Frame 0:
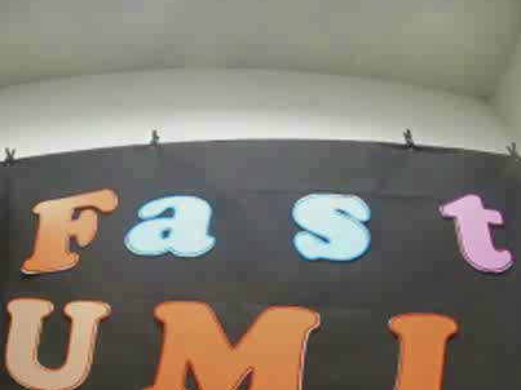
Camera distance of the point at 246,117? about 2172 millimetres
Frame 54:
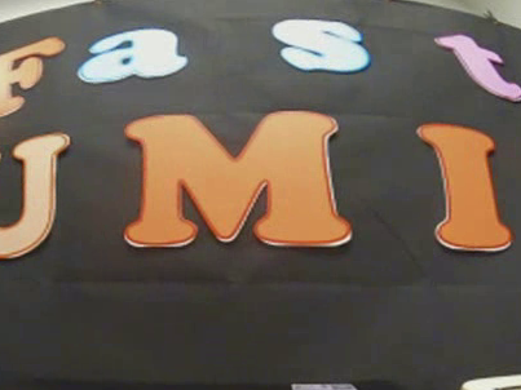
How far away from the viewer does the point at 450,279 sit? about 667 millimetres
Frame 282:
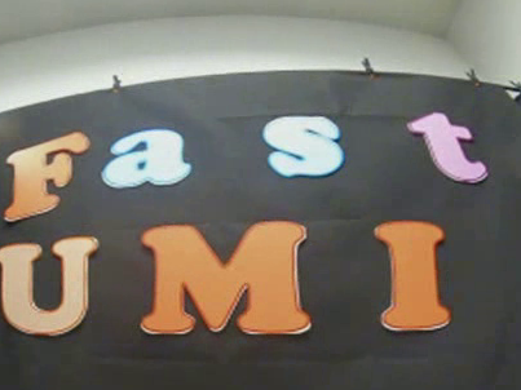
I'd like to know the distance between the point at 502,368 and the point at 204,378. about 702 millimetres
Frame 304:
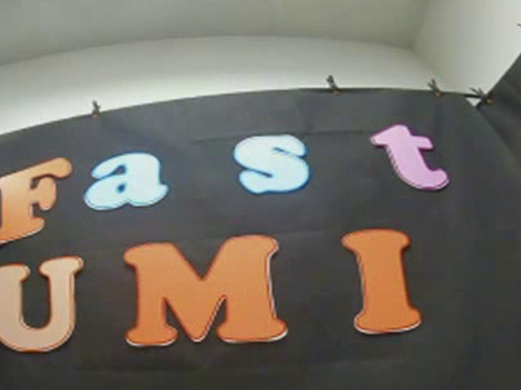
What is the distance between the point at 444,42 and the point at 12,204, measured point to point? about 2519 millimetres
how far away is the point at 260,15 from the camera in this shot about 2397 millimetres
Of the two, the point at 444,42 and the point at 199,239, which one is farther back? the point at 444,42
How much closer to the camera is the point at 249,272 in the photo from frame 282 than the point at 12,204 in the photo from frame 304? 159 millimetres
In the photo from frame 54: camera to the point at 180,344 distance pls about 631 millimetres
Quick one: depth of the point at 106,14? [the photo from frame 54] about 857 millimetres
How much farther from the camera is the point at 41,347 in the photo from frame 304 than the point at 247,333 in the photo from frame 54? 221 millimetres
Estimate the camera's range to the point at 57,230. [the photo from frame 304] about 1019 millimetres
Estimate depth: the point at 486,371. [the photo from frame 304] about 842 millimetres
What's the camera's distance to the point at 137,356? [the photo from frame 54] about 622 millimetres
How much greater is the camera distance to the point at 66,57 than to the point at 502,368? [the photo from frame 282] about 1203 millimetres
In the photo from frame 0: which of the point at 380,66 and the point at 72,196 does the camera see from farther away the point at 380,66
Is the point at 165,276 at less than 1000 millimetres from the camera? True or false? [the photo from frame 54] true
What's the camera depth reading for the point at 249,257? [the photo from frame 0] about 982 millimetres
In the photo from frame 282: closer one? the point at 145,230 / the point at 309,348 the point at 309,348
